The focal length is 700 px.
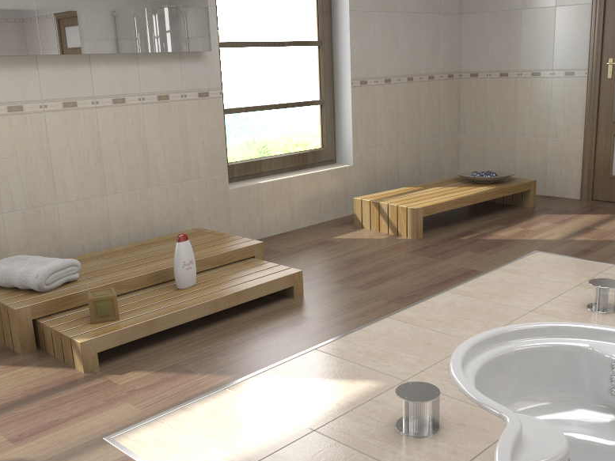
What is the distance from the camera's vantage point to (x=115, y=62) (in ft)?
13.4

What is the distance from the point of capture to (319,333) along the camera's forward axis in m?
3.23

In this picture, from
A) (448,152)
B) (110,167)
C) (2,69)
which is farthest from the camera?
(448,152)

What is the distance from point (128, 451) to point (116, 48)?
8.10 ft

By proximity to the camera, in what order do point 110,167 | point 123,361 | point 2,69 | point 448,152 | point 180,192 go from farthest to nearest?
point 448,152 → point 180,192 → point 110,167 → point 2,69 → point 123,361

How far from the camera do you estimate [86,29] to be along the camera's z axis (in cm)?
384

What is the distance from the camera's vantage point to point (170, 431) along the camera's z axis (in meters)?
2.41

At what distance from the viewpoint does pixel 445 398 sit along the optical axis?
2.56m

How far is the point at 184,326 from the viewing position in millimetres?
3391

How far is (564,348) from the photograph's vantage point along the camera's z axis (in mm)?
3122

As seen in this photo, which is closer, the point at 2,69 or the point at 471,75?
the point at 2,69

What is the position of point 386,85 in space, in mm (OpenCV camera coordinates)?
(651, -1188, 5793)

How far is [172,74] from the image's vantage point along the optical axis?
4.35 meters

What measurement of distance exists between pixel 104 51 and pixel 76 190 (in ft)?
2.59

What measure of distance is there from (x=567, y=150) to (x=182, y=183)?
3.33 metres

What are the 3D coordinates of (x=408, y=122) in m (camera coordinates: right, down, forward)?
(0.87, -0.93, 6.07)

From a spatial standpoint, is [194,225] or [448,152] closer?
[194,225]

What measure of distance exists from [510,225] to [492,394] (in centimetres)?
227

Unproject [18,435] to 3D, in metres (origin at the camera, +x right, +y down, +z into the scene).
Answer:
(-1.00, 0.71, 2.44)

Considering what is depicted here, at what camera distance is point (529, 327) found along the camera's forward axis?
3158 millimetres

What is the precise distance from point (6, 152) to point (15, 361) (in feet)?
3.97

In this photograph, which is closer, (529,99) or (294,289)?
(294,289)

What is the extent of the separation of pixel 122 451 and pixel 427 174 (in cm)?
458
